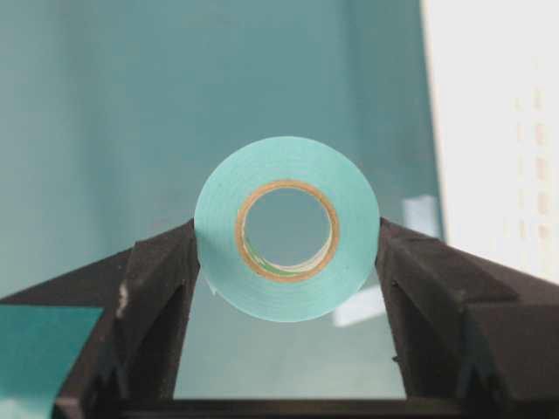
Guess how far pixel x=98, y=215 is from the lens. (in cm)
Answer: It's about 31.1 cm away.
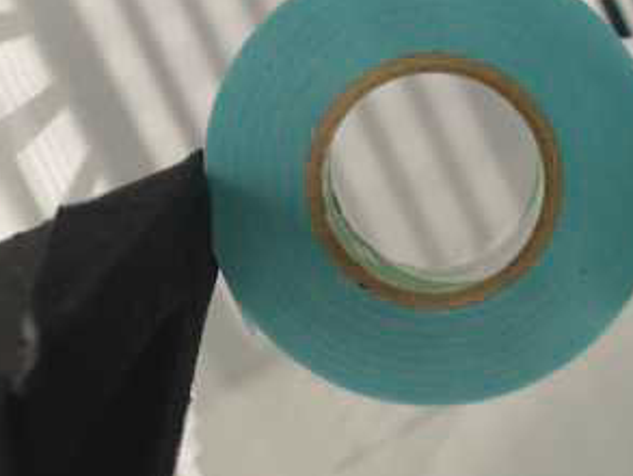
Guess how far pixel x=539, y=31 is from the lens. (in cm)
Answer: It's about 14.9 cm away.
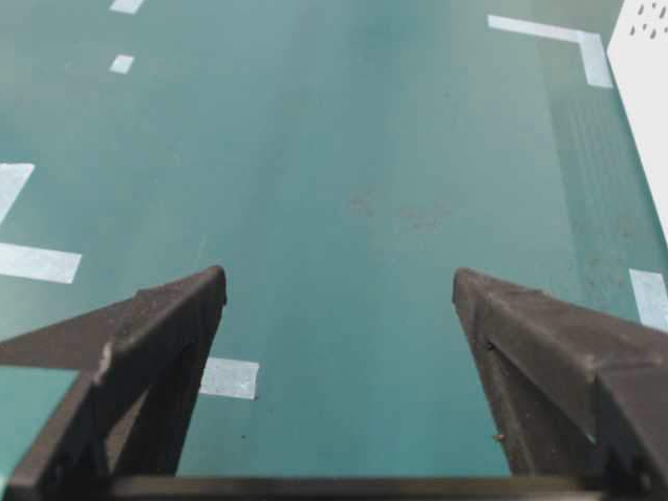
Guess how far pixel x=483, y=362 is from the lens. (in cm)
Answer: It's about 13.7 cm away.
